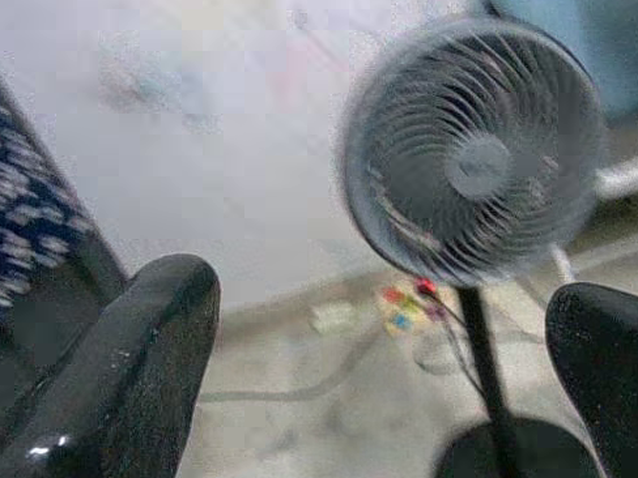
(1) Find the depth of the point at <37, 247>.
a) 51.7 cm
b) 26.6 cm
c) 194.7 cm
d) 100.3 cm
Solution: d) 100.3 cm
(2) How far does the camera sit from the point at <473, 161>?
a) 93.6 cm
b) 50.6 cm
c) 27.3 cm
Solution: b) 50.6 cm
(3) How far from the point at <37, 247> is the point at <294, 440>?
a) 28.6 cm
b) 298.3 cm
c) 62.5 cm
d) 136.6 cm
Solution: c) 62.5 cm
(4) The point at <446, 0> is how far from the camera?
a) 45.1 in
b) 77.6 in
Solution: a) 45.1 in
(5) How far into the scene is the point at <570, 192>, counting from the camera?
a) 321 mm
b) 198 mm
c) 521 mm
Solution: c) 521 mm
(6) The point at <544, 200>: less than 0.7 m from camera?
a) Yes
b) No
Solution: a) Yes
